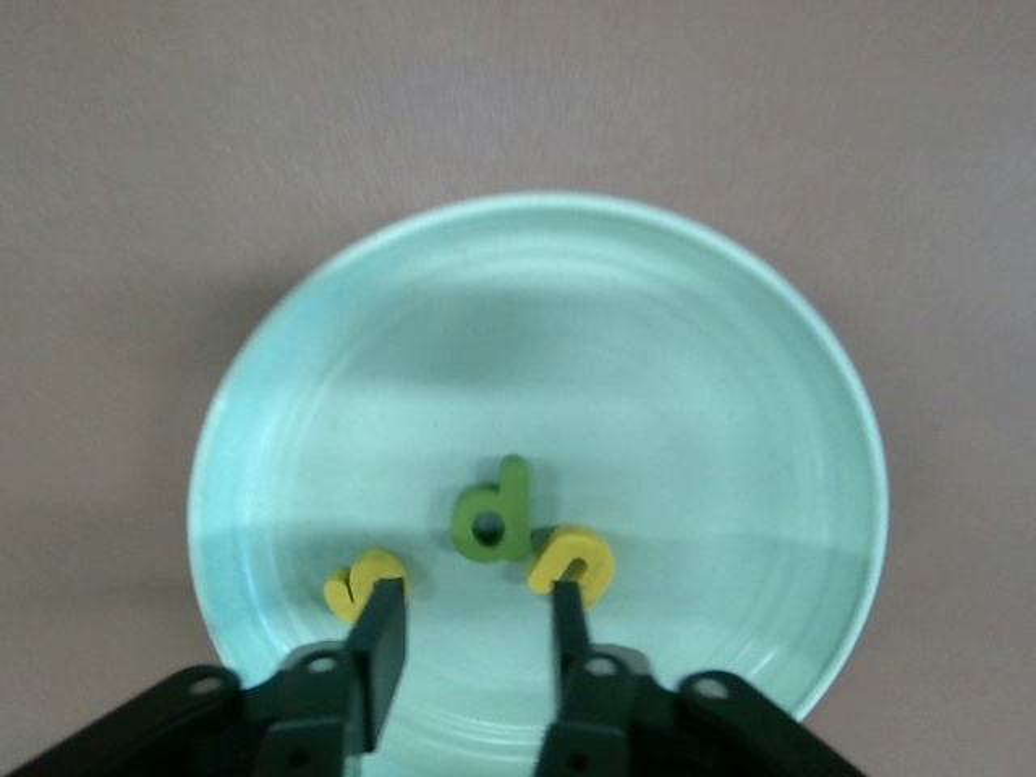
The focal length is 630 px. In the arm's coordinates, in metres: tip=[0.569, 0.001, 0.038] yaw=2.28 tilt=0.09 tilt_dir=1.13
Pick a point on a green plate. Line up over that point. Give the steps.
Green plate: pixel (648, 356)
Going straight down, the gripper lands at: (482, 567)
Error right in the picture ~ 0.051 m
Error up in the picture ~ 0.063 m
Picture right, in the arm's axes = (cos(yaw), sin(yaw)) = (cos(2.28), sin(2.28)) = (-0.651, 0.759)
Picture up, in the arm's axes = (-sin(yaw), cos(yaw)) = (-0.759, -0.651)
Move = error right * picture right + error up * picture up = 0.051 * (-0.651, 0.759) + 0.063 * (-0.759, -0.651) = (-0.081, -0.002) m
Goal = tip + move = (0.569, 0.001) + (-0.081, -0.002) = (0.488, -0.001) m
Length of the move = sqrt((-0.081)**2 + (-0.002)**2) = 0.081 m
Lined up before moving (within 0.02 m)? 0.081 >= 0.02, so no
